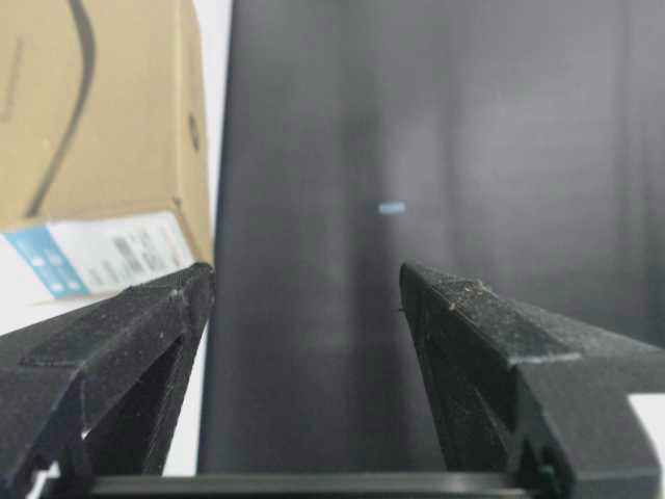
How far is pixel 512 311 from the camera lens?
4.25 inches

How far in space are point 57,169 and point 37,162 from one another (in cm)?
1.3

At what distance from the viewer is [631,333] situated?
1.447 feet

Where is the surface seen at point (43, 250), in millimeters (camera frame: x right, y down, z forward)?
(-143, 2, 340)

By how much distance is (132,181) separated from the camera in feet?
1.067

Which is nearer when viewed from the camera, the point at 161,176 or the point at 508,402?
the point at 508,402

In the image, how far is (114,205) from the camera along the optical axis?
320 mm

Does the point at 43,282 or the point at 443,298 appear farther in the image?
the point at 43,282

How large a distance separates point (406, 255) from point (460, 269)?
41 mm

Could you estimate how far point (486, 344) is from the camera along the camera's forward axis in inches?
3.80

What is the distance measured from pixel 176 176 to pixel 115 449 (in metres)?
0.218

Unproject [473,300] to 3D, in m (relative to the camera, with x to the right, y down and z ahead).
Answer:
(0.027, 0.010, 0.116)

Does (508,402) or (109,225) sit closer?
(508,402)

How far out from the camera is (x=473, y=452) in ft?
0.406

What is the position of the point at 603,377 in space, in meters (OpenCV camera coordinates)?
(0.036, 0.017, 0.084)

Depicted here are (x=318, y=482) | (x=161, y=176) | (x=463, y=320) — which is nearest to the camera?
(x=318, y=482)

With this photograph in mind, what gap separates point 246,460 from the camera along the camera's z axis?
0.415 meters

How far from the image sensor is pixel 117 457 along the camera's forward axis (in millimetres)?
124

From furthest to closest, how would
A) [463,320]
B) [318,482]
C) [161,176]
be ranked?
[161,176] → [463,320] → [318,482]

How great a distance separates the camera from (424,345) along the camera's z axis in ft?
0.468

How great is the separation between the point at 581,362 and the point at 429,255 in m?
0.403

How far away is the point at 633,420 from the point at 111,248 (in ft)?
0.996
